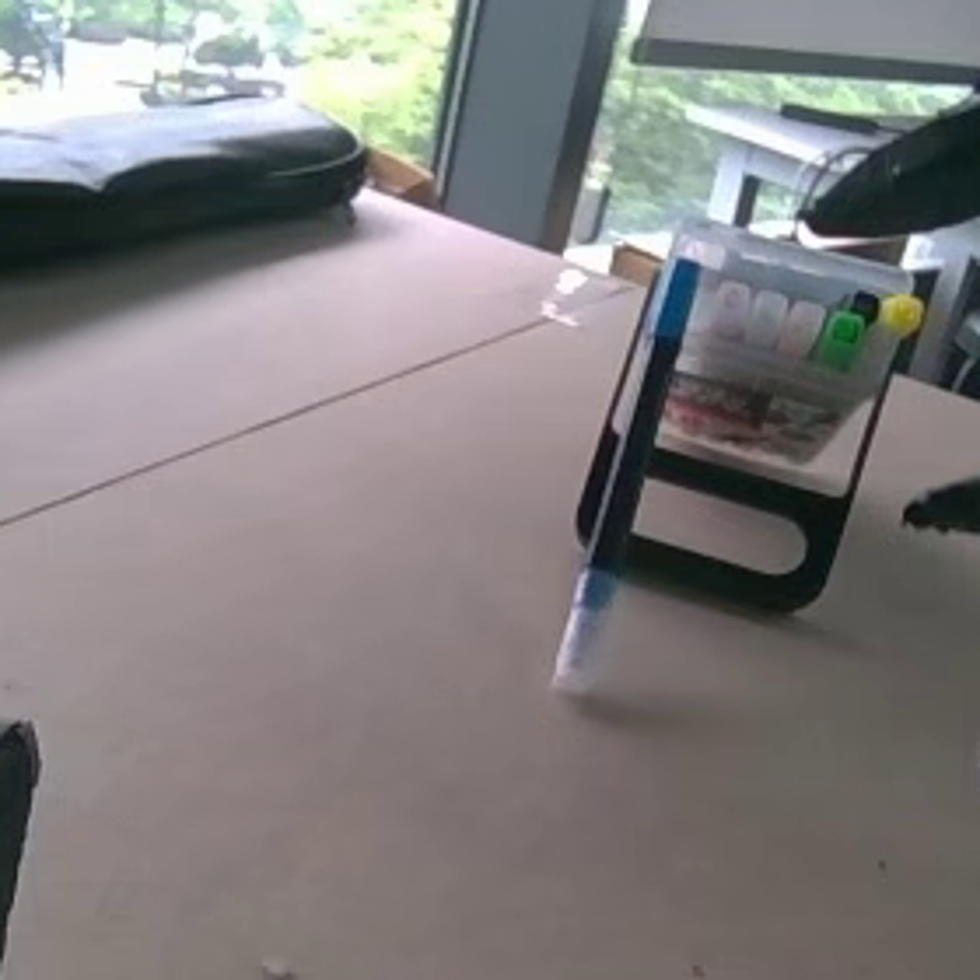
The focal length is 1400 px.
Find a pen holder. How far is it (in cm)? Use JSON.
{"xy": [799, 327], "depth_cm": 35.5}
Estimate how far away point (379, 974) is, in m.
0.243
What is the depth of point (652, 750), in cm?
31.9
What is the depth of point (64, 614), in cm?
32.7
